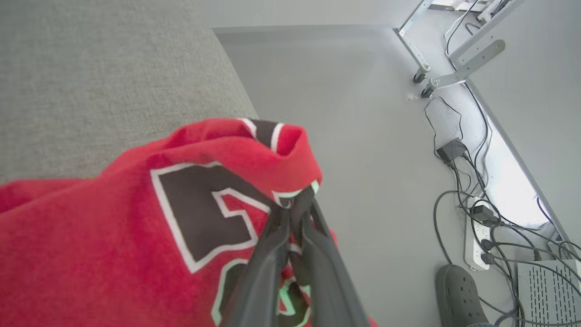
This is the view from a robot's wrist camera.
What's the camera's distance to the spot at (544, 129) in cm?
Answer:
59.9 centimeters.
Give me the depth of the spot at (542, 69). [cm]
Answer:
58.1 centimeters.
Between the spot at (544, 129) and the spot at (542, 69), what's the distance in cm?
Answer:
16.5 centimeters.
